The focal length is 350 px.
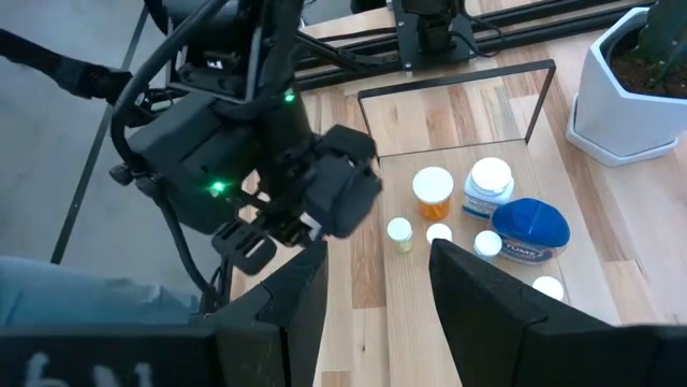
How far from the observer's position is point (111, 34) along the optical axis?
7.903ft

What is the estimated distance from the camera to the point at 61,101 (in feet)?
7.18

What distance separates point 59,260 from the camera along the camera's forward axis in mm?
1623

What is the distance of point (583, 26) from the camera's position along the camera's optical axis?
558 mm

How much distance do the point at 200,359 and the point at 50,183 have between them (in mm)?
2438

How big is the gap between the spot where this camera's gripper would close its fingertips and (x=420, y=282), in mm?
329

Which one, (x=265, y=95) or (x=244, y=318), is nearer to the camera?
(x=244, y=318)

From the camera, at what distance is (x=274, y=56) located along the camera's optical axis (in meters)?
0.21

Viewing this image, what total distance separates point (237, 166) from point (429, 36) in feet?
1.51

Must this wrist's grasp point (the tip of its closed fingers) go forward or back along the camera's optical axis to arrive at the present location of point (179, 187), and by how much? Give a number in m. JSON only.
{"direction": "forward", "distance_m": 0.106}

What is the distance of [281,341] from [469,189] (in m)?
0.36

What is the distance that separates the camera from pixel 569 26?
561mm

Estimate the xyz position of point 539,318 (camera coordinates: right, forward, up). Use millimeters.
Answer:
(34, 61, -22)

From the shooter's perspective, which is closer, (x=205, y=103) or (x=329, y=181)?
(x=205, y=103)

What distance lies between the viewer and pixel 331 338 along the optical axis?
1.491 ft

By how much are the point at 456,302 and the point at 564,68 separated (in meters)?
0.60

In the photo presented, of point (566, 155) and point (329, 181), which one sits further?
point (566, 155)

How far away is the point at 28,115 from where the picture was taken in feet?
7.25

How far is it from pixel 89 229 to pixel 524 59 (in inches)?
75.79

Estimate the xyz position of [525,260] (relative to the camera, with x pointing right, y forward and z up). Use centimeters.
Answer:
(19.7, 38.3, -7.2)

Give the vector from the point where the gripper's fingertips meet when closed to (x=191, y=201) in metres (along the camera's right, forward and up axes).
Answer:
(-0.111, 0.115, 0.015)

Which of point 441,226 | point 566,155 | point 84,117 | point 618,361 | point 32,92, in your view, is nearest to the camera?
point 618,361

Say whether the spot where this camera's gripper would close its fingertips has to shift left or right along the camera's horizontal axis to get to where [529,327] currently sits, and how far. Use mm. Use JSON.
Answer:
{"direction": "right", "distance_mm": 21}

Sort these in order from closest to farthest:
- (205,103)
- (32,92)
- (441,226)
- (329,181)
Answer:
(205,103) < (329,181) < (441,226) < (32,92)

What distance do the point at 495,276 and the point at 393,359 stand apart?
1.150ft

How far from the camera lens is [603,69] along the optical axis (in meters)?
0.38

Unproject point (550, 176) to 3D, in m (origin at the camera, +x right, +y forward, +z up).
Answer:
(0.280, 0.477, 0.026)
